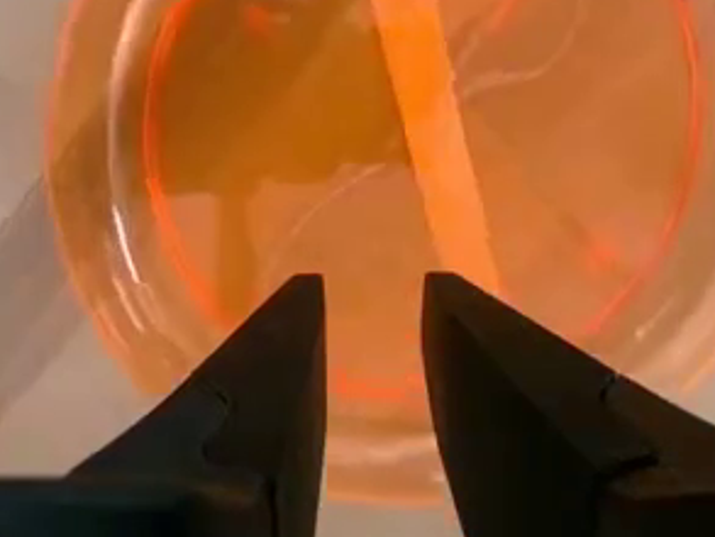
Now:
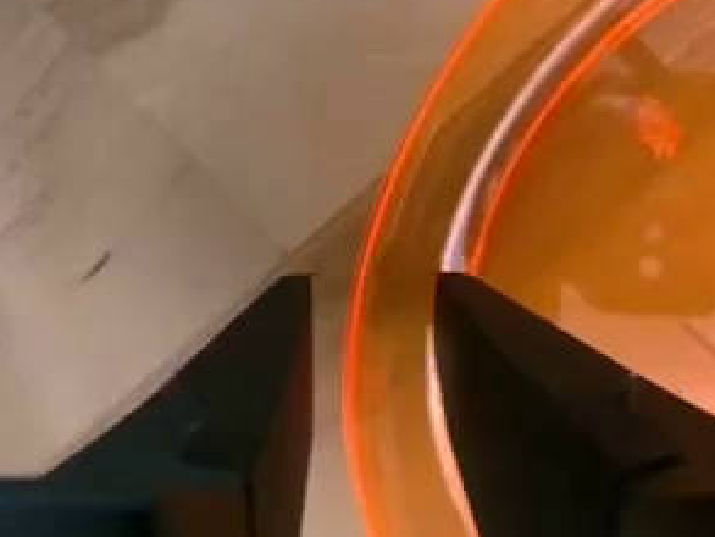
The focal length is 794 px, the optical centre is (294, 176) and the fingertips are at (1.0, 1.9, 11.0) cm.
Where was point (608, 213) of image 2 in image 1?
[251, 108]
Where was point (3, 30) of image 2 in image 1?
out of view
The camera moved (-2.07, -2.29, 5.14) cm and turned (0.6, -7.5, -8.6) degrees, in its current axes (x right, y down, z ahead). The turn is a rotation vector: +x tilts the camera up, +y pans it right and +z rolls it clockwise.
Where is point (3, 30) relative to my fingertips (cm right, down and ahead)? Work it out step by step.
Same point in image 1: out of view, so can't triangulate
Depth ≈ 10.4 cm
Right of the camera = (x - centre x) · depth / focal length = (3 - 294) · 10.4 / 794 = -3.8 cm
Down from the camera = (y - centre y) · depth / focal length = (30 - 176) · 10.4 / 794 = -1.9 cm
Offset = (right, down, depth) - fingertips = (-3.8, -1.9, 10.4) - (1.0, 1.9, 11.0) = (-4.8, -3.8, -0.6) cm
Between the fingers? no
